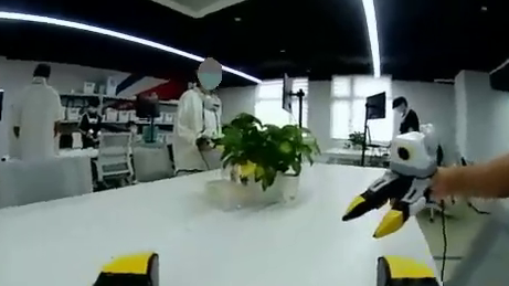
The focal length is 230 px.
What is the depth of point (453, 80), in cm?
431.6
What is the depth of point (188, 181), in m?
1.15
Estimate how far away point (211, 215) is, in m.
0.70
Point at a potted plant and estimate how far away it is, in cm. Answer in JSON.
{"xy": [261, 154], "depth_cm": 78.7}
